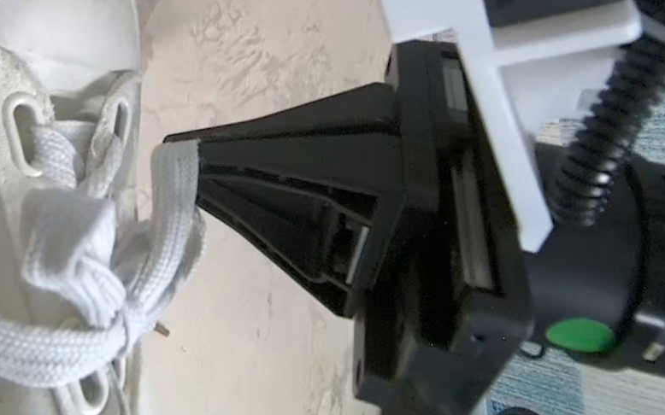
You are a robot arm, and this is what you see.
- Based on this photo, what's the distance between pixel (565, 204) and pixel (485, 96) in centimetres?
- 3.7 cm
- Based on this photo, what's the distance between pixel (341, 283) and pixel (403, 310) in centimetres?
- 2.5 cm
- Based on this photo, what's the distance between pixel (132, 314) and pixel (92, 139) in centimetres?
- 5.3 cm
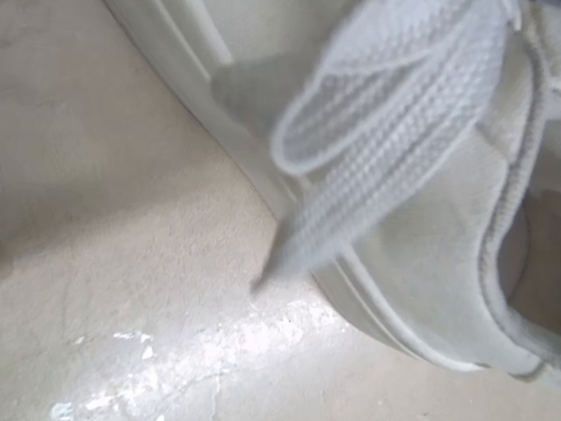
- Based on this photo, what's the distance between pixel (354, 218) and pixel (52, 129) in centimetres?
- 9.2 cm
- Based on this photo, what's the distance between pixel (188, 12) and pixel (534, 150) in centimetres?
- 7.8 cm
- Based on this photo, what's the distance between pixel (400, 123) and pixel (314, 307) in centimetres?
- 10.8 cm
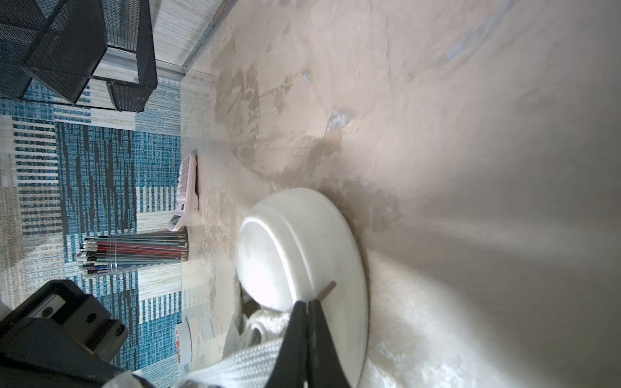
- Based on this photo, what's the distance between pixel (55, 157) and pixel (158, 355) in centimetres?
- 60.9 cm
- Based on this photo, what's the distance between pixel (417, 173) and pixel (561, 117) in centimetres?
- 4.4 cm
- Based on this photo, what's the distance between pixel (422, 115) and pixel (353, 330) in centimetres?
- 10.1 cm
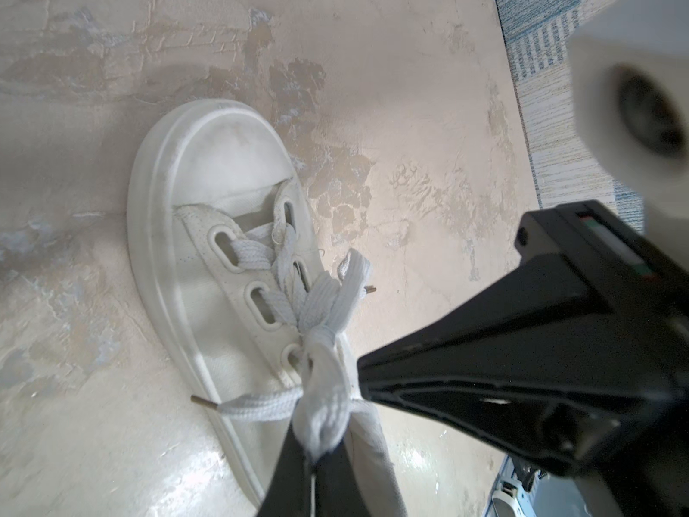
- Based on this photo, what's the distance between pixel (283, 59) and pixel (432, 275) in centimetres?
- 25.4 cm
- Based on this photo, what's the distance between pixel (2, 186) and pixel (292, 170) in centimetres?
- 13.5 cm
- Based on this photo, what's the distance between pixel (157, 252) and pixel (94, 346) in centimetres?
- 6.6 cm
